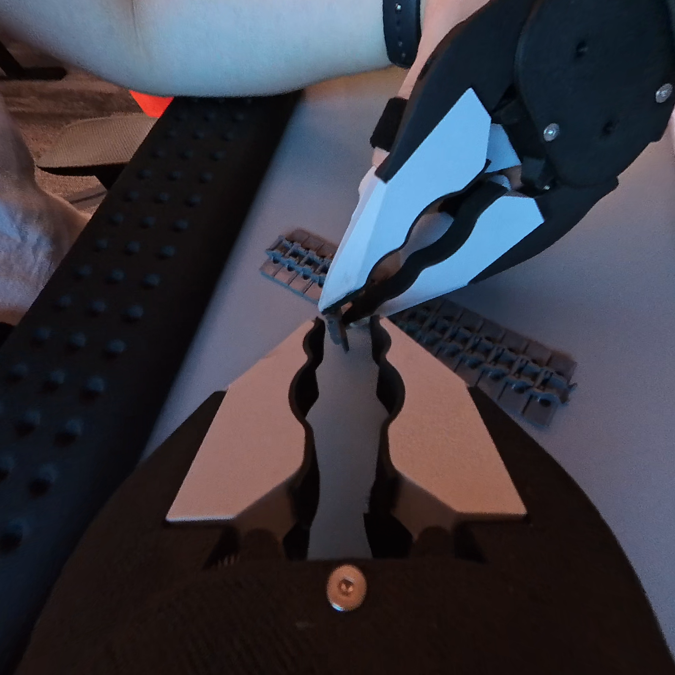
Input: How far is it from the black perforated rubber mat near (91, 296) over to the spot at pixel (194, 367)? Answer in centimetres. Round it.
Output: 7 cm
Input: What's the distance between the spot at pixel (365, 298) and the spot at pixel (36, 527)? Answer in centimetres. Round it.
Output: 17 cm
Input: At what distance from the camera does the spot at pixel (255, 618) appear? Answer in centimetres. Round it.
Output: 5 cm
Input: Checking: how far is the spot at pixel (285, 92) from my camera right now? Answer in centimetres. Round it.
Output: 26 cm
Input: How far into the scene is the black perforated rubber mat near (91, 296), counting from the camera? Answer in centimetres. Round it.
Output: 20 cm
